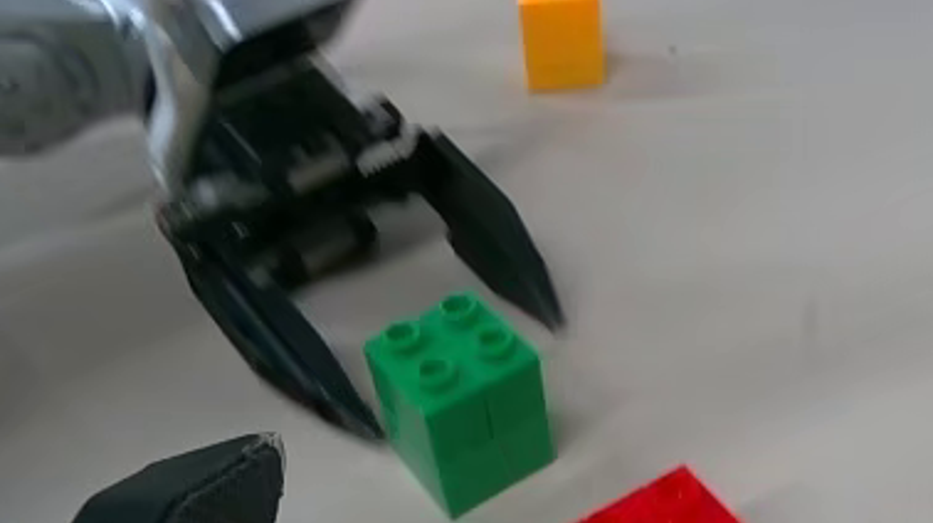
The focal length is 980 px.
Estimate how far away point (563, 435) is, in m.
0.242
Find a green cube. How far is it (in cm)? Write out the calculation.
Location: (457, 383)
Opposite edges: (419, 318), (512, 481)
Apparent size = √((512 - 419)² + (481 - 318)²) = 188 px
Physical size ≈ 4.4 cm
Depth = focal length · physical size / apparent size = 980 · 4.4 / 188 = 22.9 cm
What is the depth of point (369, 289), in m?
0.294
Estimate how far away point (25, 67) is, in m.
0.279
